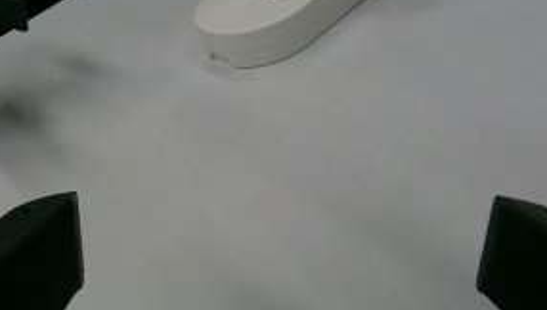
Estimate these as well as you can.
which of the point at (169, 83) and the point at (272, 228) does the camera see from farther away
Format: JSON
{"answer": "point at (169, 83)"}

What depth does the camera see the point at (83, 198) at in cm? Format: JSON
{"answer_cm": 26}

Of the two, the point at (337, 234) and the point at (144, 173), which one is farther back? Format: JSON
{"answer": "point at (144, 173)"}

